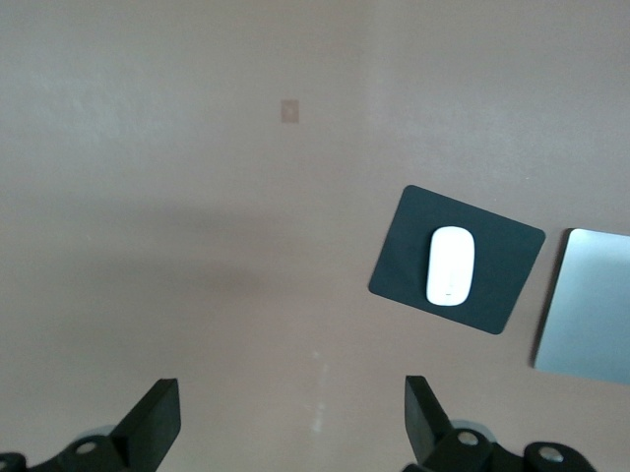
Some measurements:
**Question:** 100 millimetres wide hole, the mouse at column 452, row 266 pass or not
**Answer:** Yes.

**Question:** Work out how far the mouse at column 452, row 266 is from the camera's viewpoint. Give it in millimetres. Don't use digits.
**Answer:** Five hundred ten millimetres.

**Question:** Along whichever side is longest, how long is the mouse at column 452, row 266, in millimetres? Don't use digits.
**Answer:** One hundred nine millimetres.

